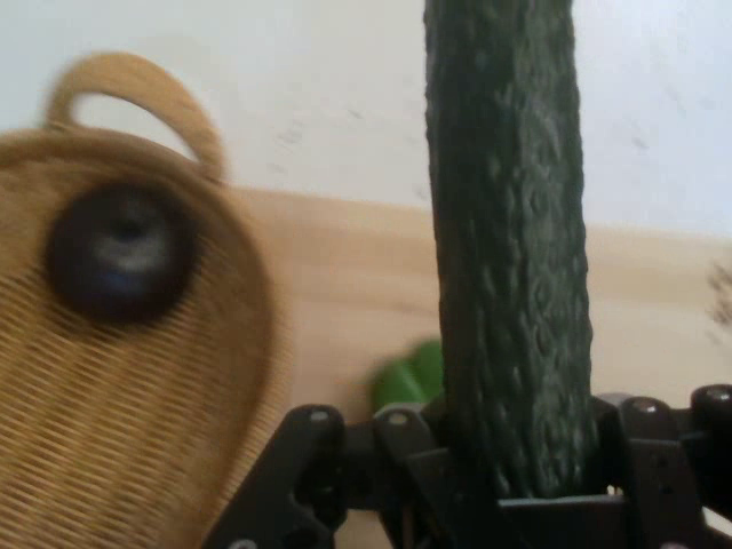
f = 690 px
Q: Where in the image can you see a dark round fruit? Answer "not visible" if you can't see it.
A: (118,251)
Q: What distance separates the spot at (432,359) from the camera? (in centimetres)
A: Approx. 35.5 cm.
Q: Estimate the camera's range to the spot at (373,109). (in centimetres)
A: Approx. 44.1 cm.
